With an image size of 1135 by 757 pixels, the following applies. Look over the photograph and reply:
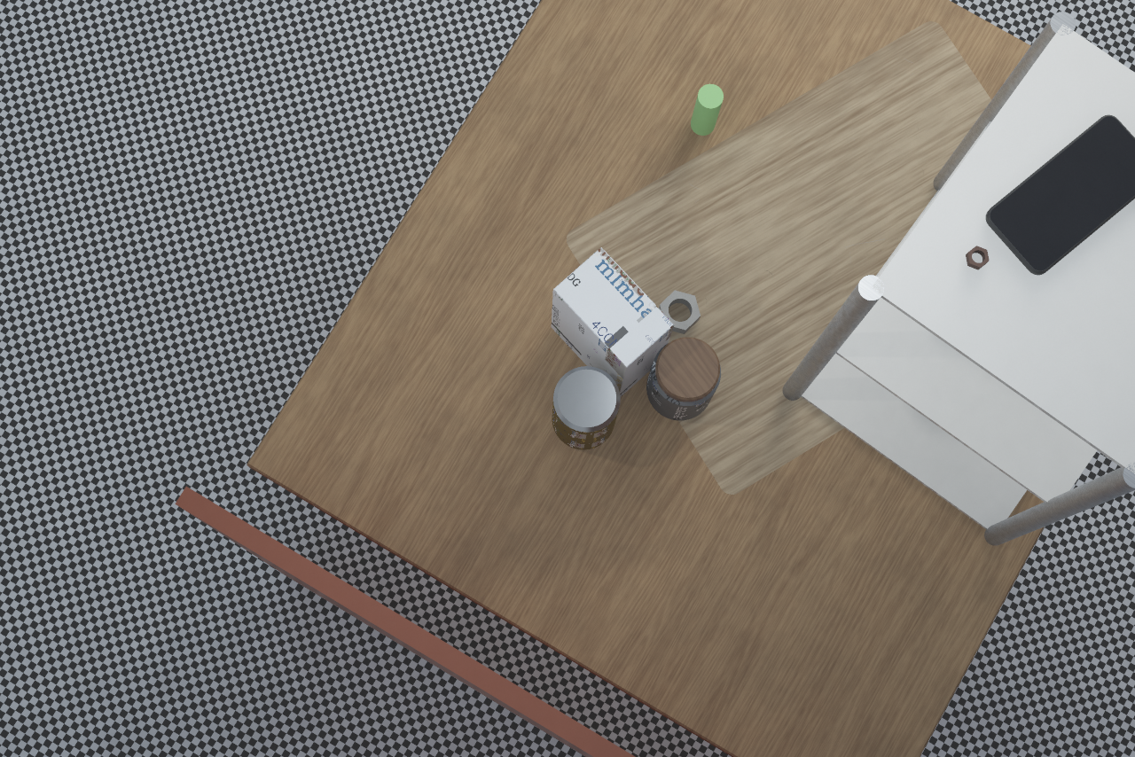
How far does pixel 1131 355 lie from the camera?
1.473m

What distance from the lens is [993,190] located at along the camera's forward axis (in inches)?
58.95

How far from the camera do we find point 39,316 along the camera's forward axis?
2619mm

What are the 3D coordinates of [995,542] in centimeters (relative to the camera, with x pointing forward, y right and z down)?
(187.4, 43.9, 16.8)

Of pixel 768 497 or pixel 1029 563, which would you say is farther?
pixel 1029 563

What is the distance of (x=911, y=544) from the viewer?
6.218 ft

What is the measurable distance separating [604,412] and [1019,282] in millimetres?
466

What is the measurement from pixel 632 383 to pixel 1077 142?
0.568 metres

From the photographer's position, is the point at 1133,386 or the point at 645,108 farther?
the point at 645,108

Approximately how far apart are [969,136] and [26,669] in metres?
1.495

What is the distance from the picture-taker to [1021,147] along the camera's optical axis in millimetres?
1505

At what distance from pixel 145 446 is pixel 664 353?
1045 millimetres

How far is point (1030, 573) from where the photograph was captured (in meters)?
2.578

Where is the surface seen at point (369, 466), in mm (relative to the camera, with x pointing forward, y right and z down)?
(1900, -206, 92)

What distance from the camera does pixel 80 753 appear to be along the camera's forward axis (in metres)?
2.504

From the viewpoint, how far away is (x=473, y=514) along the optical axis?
6.208 ft

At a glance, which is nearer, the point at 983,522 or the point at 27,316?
the point at 983,522
